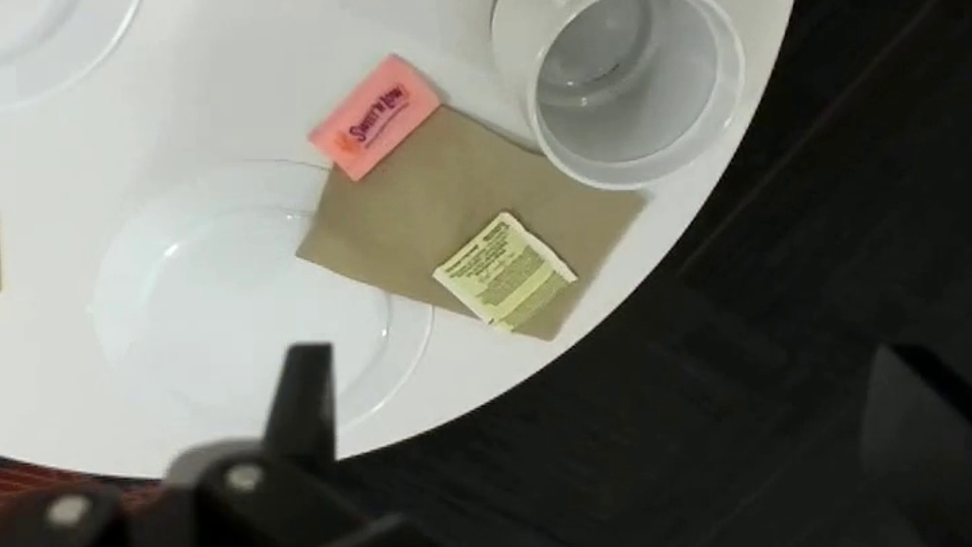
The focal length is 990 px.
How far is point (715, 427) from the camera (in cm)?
160.1
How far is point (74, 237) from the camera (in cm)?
51.4
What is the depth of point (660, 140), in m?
0.43
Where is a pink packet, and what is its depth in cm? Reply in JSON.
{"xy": [388, 107], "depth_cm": 49.7}
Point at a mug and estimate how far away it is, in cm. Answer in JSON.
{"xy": [615, 39], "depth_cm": 48.0}
